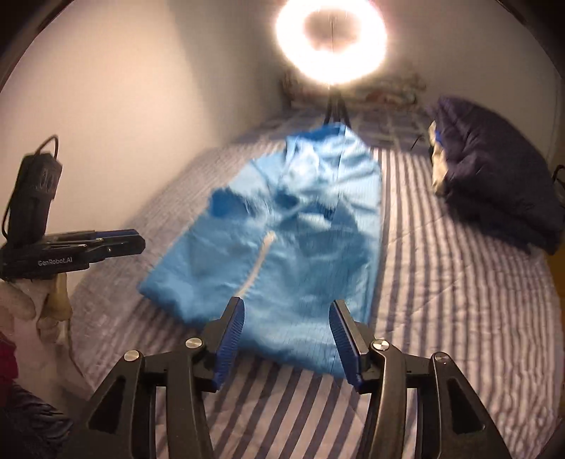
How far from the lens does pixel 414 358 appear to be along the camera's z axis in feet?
0.22

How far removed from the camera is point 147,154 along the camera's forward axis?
1.601 ft

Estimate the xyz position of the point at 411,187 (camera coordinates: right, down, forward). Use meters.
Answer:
(0.258, -0.108, 0.379)

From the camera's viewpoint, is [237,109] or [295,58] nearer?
[295,58]

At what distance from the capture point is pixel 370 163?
42.5 centimetres

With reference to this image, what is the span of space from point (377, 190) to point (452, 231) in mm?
157

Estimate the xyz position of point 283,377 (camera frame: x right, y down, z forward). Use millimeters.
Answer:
(0, 141, 195)

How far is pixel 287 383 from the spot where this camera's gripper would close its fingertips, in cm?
12.5

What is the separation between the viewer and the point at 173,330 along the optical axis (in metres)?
0.25

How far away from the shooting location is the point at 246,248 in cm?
31.0

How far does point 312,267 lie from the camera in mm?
272

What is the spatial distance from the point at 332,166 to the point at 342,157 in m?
0.04

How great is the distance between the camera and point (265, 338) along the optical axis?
0.710 ft

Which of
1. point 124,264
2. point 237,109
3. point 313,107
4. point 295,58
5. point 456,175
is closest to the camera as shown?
point 456,175

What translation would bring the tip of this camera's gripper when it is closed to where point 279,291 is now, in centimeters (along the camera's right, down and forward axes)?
(-0.6, 2.3, 12.5)

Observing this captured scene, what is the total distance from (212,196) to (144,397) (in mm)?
348

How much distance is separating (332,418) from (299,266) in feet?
0.61

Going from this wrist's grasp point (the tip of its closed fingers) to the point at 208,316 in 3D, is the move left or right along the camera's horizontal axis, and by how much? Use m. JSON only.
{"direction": "left", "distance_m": 0.091}

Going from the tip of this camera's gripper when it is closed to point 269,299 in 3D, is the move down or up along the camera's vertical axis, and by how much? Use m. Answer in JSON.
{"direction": "down", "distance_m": 0.032}

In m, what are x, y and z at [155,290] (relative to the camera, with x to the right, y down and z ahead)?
(-0.186, 0.071, 0.274)

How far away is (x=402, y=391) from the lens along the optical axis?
4.8 centimetres

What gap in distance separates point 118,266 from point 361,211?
46.9 centimetres

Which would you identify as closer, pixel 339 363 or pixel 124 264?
pixel 339 363

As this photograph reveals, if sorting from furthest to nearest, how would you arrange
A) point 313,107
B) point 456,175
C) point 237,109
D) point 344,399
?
point 313,107
point 237,109
point 456,175
point 344,399

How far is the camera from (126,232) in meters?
0.17

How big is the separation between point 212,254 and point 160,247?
13.8cm

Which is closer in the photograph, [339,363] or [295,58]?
[339,363]
